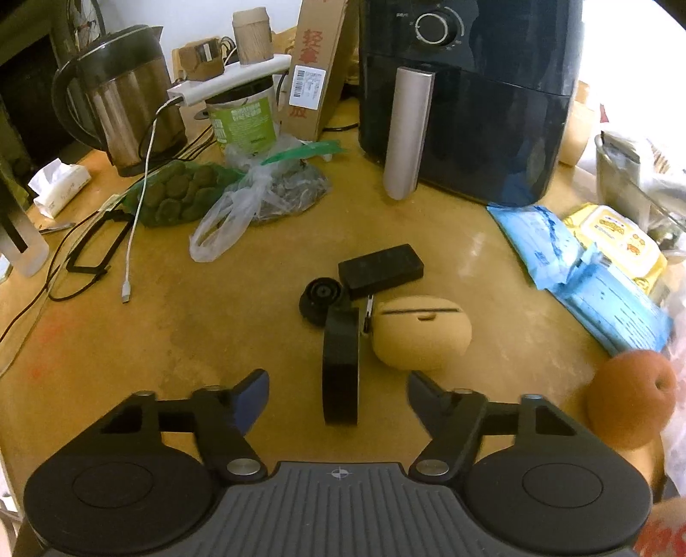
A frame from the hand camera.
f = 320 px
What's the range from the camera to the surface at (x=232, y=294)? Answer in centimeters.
Close to 27.7cm.
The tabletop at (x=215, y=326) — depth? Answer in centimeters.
Its depth is about 25.7cm.
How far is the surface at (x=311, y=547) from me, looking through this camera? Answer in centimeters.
It's about 3.7cm away.
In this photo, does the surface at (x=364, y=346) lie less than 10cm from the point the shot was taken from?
No.
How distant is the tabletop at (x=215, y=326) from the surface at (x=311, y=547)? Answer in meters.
0.242m or so.
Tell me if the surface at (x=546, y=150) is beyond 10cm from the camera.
Yes.
